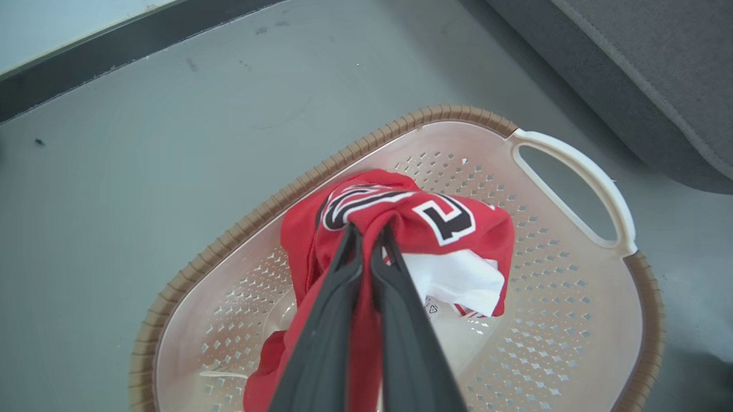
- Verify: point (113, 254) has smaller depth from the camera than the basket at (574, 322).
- no
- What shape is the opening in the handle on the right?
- It is a rounded, elongated oval.
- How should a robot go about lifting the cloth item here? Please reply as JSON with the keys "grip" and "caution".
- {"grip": "pinch a bunched fold firmly and lift straight up", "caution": "move slowly so the loose fabric does not snag on the rim"}
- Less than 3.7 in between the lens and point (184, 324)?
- no
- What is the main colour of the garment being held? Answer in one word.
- Red
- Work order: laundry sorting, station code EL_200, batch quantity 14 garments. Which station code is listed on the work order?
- EL_200
